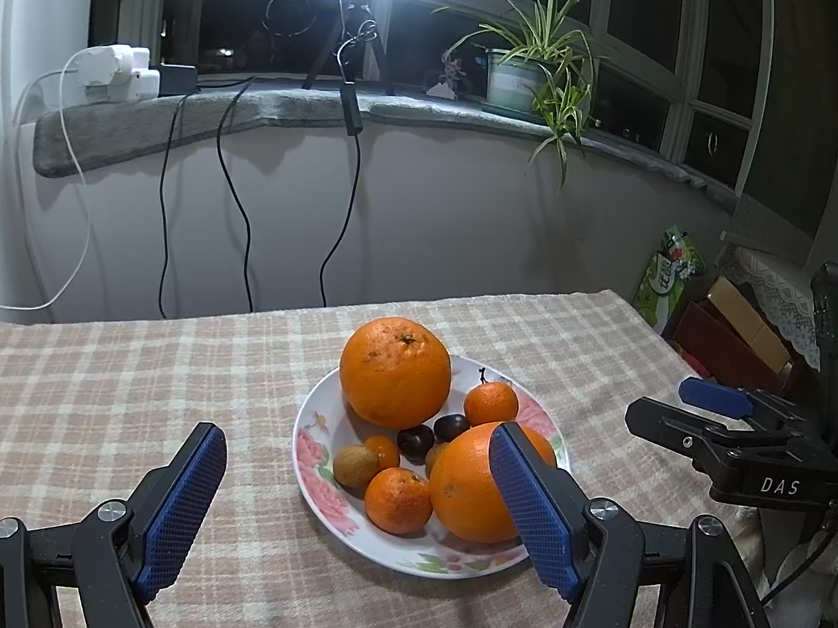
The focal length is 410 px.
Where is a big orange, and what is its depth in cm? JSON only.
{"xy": [394, 373], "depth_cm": 23.6}
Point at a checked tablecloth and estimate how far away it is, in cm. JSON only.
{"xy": [100, 396], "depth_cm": 27.2}
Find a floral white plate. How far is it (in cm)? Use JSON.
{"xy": [319, 428], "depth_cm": 24.9}
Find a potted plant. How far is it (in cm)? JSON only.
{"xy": [524, 72], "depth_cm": 52.2}
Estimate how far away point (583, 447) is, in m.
0.28
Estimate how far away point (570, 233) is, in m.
0.66
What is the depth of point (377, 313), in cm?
40.9
